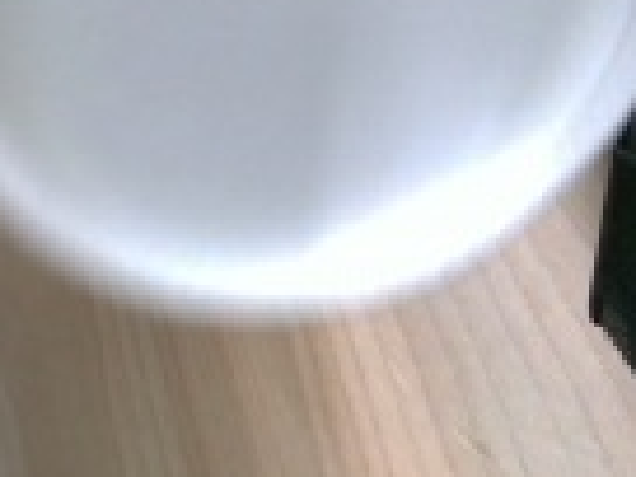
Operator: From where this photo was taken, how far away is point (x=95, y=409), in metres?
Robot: 0.22 metres.
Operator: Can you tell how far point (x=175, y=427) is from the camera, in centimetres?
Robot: 22 centimetres.
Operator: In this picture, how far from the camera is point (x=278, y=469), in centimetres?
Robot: 21 centimetres.
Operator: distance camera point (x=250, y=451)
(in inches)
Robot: 8 inches.
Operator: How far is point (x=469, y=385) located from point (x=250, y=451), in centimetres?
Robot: 5 centimetres.
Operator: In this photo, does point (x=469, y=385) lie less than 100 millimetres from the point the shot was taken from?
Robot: Nope.
